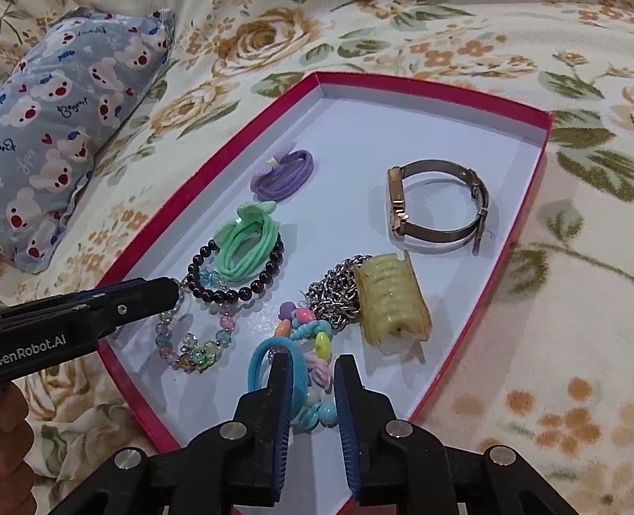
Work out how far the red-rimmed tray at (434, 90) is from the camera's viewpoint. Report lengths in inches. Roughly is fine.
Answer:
Close to 9 inches.
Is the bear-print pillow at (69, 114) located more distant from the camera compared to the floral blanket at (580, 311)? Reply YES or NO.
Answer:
YES.
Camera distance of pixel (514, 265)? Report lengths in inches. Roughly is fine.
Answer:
It's 6 inches away.
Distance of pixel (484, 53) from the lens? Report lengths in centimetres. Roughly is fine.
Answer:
About 29 centimetres.
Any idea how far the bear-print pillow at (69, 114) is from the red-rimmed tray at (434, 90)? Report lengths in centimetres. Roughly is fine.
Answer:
Roughly 54 centimetres in a straight line.
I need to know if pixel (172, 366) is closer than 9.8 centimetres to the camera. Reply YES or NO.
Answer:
NO.
